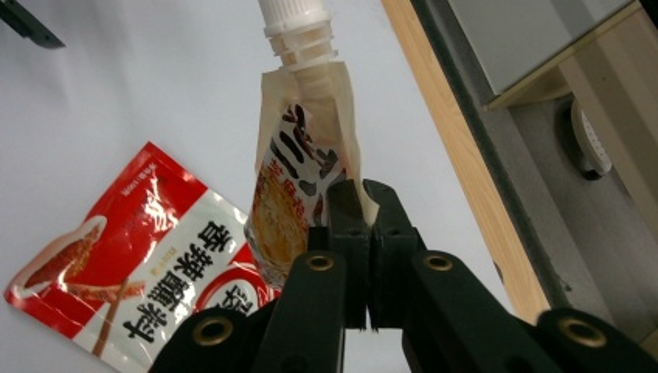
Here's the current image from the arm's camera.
How far does the surface at (33, 313) sit from the surface at (643, 182) (millimeters)? Use a full sentence. Between the surface at (643, 182) and the surface at (33, 313), the distance is 1503 millimeters.
What distance is there between the surface at (413, 106) and the surface at (232, 170) (millimeters)? Use a full sentence. The surface at (413, 106) and the surface at (232, 170) sit about 267 millimeters from each other.
What distance separates the surface at (464, 72) from the camera (millimeters)? Use a full sentence. From where the picture was taken, the surface at (464, 72) is about 1511 millimeters away.
What is the distance between the surface at (464, 72) and the surface at (50, 92), measured point to point (millimeters)? Use a full sentence. The actual distance between the surface at (464, 72) and the surface at (50, 92) is close to 1548 millimeters.
Compute the depth of the surface at (643, 182) in camera coordinates. Measure in millimeters. Use a full sentence. Measured from the camera, the surface at (643, 182) is 1090 millimeters away.
Do you think the surface at (232, 170) or the surface at (33, 313) is closer to the camera? Use a full sentence. Of the surface at (232, 170) and the surface at (33, 313), the shallower in depth is the surface at (33, 313).
